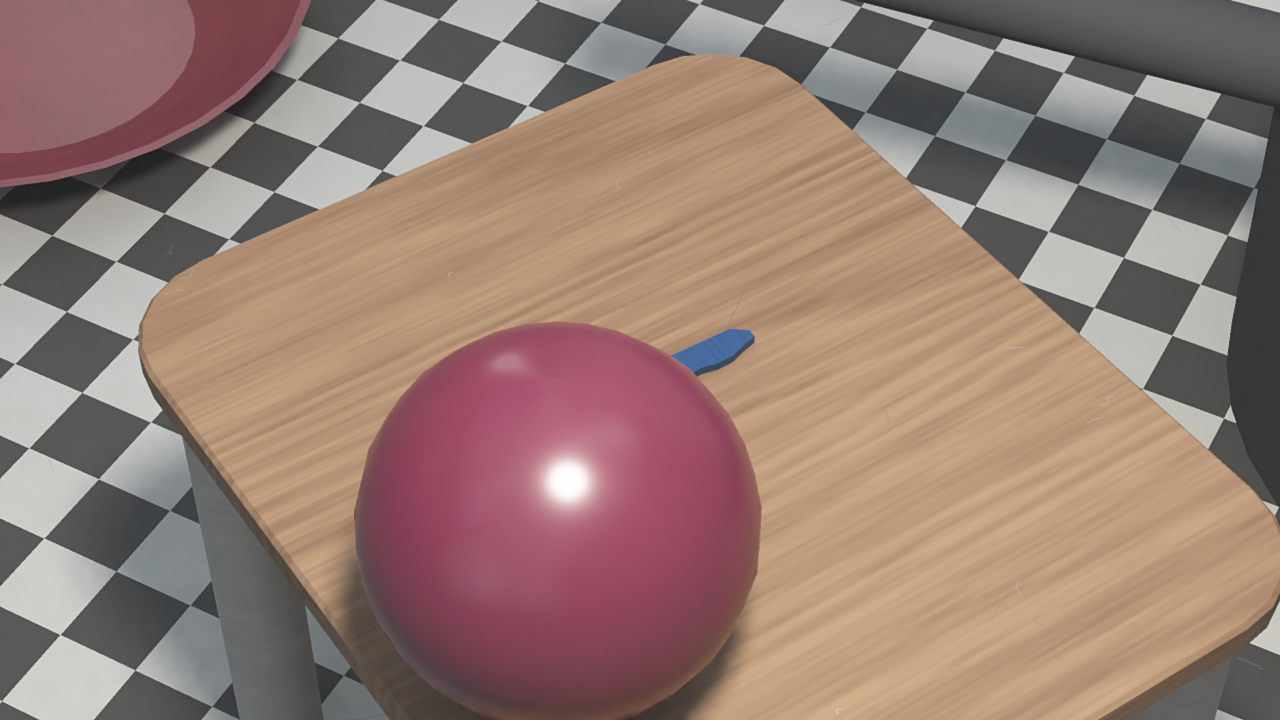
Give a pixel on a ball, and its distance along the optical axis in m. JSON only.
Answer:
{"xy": [557, 524], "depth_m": 0.375}

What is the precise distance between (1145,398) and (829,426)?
61 mm

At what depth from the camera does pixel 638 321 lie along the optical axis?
488mm

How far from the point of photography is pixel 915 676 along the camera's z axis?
0.428 meters

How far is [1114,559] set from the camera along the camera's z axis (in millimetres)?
446

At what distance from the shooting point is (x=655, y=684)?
1.285 ft

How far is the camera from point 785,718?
422 mm

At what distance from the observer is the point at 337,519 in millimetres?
454

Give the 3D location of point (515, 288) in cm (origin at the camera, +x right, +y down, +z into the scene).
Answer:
(-2.5, -1.4, 49.5)

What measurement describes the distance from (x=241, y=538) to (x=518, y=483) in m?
0.158

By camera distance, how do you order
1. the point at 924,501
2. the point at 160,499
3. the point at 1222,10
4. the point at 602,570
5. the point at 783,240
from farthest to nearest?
the point at 160,499 → the point at 1222,10 → the point at 783,240 → the point at 924,501 → the point at 602,570

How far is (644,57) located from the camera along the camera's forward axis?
76.2 cm

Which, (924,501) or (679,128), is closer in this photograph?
(924,501)

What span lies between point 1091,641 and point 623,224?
0.135 meters

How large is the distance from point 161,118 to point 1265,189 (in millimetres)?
317

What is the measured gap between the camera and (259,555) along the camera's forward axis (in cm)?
52.5

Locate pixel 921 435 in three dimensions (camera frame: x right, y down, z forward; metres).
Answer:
(0.053, 0.014, 0.467)

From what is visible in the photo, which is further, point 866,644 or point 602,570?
point 866,644
